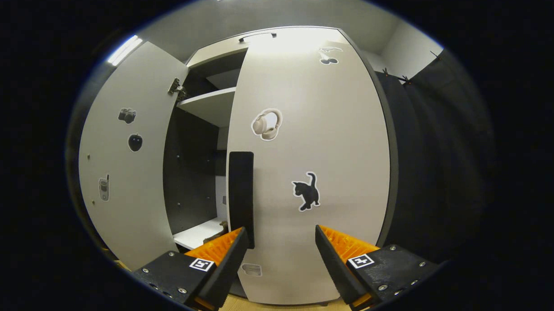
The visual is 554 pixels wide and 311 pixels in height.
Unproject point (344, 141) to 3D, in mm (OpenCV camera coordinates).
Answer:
(96, -23, 190)

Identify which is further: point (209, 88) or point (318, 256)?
point (209, 88)

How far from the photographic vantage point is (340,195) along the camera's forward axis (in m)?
0.180

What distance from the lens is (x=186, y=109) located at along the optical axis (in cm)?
36.4

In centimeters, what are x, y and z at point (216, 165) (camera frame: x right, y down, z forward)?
(-25.1, 4.6, 55.3)

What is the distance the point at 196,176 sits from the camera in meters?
0.436

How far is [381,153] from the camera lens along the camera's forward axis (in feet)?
0.576

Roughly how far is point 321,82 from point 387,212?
0.267m

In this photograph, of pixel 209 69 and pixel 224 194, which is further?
pixel 224 194

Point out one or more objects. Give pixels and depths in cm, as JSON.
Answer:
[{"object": "dark handle", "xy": [240, 197], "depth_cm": 17.7}]

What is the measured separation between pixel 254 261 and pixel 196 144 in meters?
0.433

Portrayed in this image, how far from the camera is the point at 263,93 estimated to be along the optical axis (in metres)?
0.225

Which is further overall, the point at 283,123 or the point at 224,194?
the point at 224,194

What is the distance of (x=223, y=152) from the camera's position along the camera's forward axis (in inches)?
21.81

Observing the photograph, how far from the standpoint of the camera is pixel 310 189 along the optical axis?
0.190 m

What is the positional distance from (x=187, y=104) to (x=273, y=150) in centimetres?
32.4

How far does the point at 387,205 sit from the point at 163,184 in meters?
0.498

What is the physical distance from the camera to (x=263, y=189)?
0.201 meters
